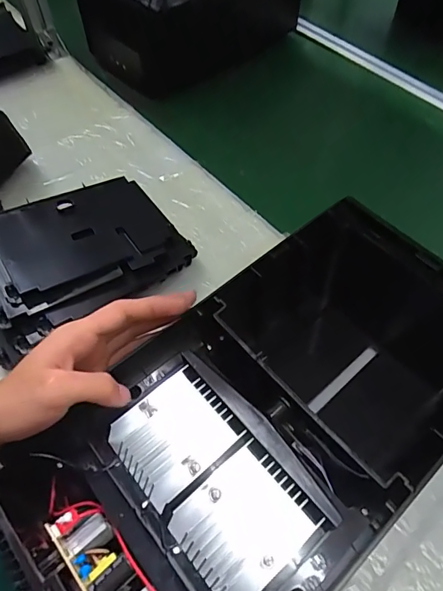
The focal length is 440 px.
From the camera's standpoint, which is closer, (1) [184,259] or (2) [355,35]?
(1) [184,259]

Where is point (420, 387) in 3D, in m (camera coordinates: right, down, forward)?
(0.190, 0.087, 0.410)

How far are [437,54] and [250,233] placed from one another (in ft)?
2.41

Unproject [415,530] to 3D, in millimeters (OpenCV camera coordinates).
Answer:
(162, 196, 361)

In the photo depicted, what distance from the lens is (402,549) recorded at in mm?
355

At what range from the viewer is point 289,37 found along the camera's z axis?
835 mm

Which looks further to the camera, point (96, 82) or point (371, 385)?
point (96, 82)

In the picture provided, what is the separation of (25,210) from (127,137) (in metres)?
0.23

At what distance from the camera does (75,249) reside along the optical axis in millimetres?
470

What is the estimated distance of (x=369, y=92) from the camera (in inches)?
40.31

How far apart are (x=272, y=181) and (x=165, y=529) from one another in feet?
2.99

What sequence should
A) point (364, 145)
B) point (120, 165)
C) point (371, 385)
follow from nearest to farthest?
point (371, 385) < point (120, 165) < point (364, 145)

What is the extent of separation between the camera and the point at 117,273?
457mm

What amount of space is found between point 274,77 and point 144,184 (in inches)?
18.33

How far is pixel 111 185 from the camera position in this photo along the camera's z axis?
1.743ft

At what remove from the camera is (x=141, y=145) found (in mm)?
656

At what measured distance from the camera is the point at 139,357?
13.04 inches

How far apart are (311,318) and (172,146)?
1.147 feet

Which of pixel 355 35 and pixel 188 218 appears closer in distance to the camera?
pixel 188 218

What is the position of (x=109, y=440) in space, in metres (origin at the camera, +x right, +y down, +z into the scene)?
(-0.079, 0.103, 0.319)

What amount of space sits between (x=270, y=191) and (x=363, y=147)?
0.28 meters

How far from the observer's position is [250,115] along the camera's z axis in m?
0.91

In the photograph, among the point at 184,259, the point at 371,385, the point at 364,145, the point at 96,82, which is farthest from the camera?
the point at 364,145
